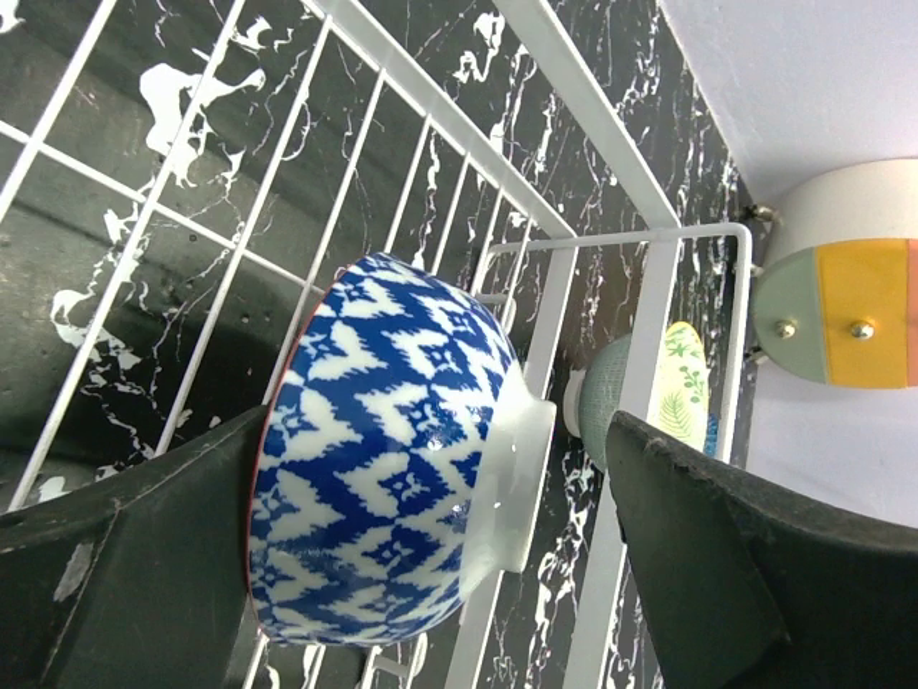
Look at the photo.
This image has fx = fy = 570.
Operator: How far to the side of the end effector does the blue zigzag bowl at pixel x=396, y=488 lie (inches)? Leave out the unit. Count right as positive.
Robot: -0.3
